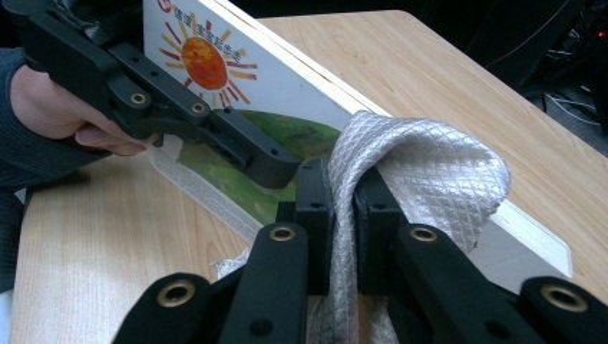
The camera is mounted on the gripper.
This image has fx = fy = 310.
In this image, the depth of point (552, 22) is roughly 114.6cm.
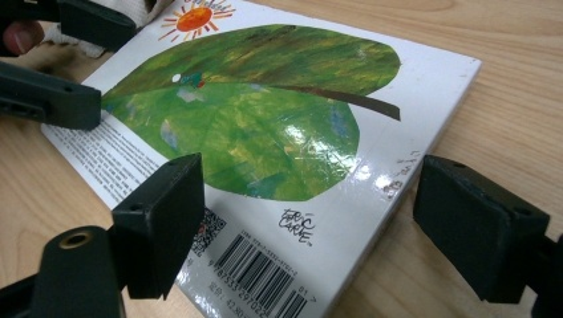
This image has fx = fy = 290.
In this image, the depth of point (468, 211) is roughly 6.7cm.
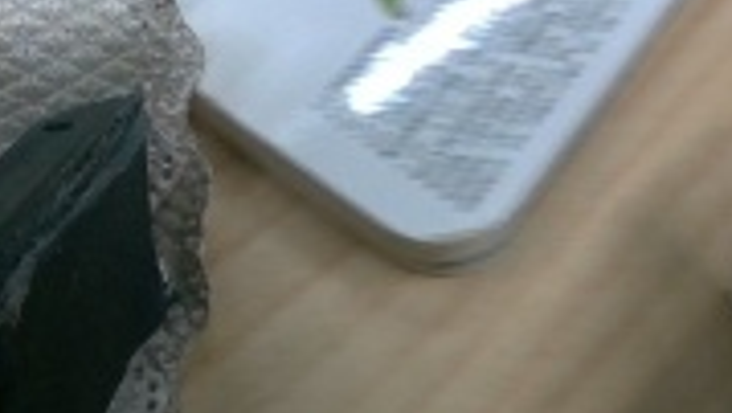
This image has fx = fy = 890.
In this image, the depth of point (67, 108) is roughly 8.4cm.
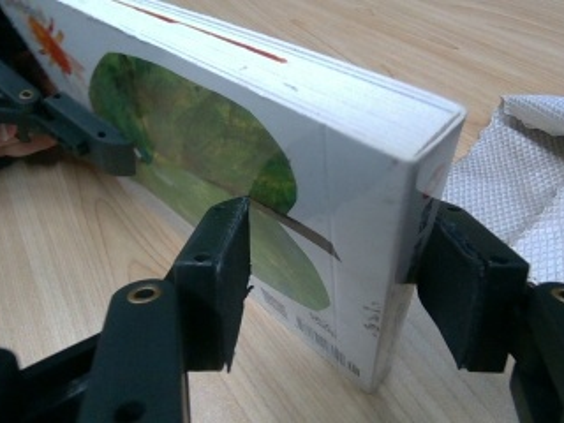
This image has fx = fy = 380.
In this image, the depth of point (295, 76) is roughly 7.6cm.
